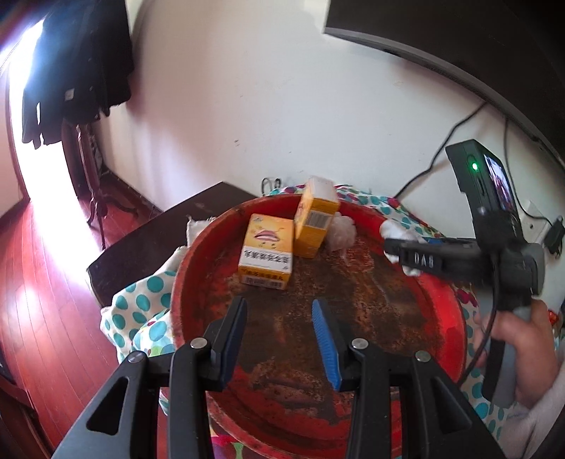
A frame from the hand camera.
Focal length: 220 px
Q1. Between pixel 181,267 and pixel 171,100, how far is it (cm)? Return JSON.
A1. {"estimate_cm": 78.1}

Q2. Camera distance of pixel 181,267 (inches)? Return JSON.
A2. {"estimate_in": 7.2}

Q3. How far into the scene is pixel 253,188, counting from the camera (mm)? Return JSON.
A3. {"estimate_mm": 638}

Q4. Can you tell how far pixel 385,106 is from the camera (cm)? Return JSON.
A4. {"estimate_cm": 32.8}

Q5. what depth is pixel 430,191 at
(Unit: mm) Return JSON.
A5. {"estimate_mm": 365}

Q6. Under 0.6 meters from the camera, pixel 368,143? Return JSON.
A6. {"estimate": true}

